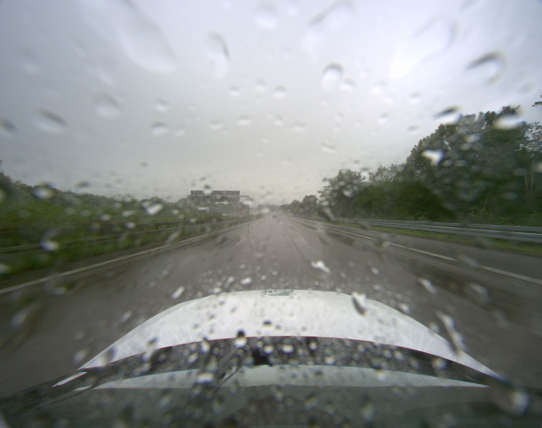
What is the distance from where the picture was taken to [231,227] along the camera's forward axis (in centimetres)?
2464

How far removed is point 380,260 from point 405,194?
34135 millimetres

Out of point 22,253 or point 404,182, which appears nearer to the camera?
point 22,253

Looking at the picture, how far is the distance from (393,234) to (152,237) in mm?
15099

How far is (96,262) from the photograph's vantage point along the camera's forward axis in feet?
25.4

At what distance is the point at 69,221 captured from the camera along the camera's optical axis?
745 cm

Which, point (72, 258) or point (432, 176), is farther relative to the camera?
point (432, 176)

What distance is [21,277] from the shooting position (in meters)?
5.32

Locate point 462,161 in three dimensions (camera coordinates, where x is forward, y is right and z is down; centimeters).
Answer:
(2618, 2420, -661)

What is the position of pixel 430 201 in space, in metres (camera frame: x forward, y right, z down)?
(31.50, 24.24, -1.76)

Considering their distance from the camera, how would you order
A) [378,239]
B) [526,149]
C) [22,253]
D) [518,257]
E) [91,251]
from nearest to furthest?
[22,253] < [518,257] < [91,251] < [378,239] < [526,149]

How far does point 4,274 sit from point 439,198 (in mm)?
35463

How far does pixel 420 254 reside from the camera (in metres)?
7.09

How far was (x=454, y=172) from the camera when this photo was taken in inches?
989

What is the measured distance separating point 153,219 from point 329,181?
59221 mm

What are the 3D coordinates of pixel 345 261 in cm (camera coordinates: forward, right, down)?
(642, 224, 151)

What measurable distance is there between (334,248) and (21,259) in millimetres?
10269

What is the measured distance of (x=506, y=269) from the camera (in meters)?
5.25

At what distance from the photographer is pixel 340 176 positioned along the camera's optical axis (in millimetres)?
59971

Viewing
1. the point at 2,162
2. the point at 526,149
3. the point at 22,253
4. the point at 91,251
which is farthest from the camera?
the point at 2,162

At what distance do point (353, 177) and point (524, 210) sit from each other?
131 ft

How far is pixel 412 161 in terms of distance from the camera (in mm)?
31738

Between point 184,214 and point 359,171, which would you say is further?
point 359,171
